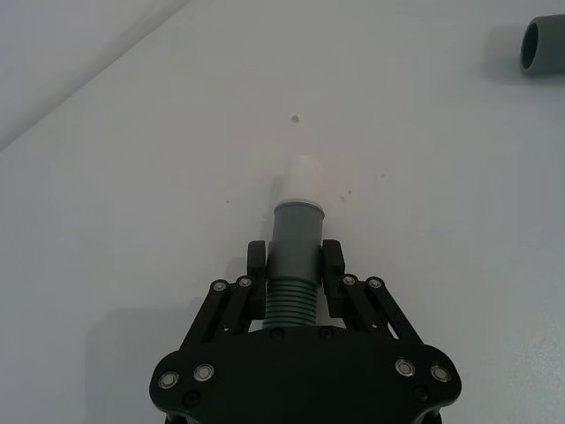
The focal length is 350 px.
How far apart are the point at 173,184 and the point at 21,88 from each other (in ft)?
0.569

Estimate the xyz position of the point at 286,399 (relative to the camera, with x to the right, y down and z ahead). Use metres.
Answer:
(0.001, 0.050, 0.093)

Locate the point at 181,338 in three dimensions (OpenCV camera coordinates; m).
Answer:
(-0.051, 0.064, 0.176)

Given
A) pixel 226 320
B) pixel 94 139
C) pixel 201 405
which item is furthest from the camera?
pixel 94 139

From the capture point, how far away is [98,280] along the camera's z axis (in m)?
0.200

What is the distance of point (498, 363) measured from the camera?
0.140 m

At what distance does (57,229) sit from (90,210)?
2.4 centimetres

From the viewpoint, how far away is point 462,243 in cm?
16.6

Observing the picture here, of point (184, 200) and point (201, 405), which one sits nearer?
point (201, 405)

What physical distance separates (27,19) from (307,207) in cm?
25.9

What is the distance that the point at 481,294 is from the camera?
0.154m

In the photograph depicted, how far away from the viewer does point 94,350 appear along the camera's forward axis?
18.2 cm

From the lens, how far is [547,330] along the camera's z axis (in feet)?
0.465

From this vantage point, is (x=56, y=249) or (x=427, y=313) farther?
(x=56, y=249)

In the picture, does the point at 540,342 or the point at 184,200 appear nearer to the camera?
the point at 540,342

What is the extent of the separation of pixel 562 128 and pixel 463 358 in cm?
13.5

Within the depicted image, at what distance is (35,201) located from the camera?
0.239 meters

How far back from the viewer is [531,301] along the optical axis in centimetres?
14.8

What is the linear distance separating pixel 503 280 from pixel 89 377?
0.206 meters

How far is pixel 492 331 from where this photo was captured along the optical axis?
0.146 m

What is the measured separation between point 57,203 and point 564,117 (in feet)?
1.025

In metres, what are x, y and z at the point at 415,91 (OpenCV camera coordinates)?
(0.084, -0.076, 0.216)

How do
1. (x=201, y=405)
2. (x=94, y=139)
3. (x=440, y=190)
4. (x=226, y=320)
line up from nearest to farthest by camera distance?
(x=201, y=405), (x=226, y=320), (x=440, y=190), (x=94, y=139)
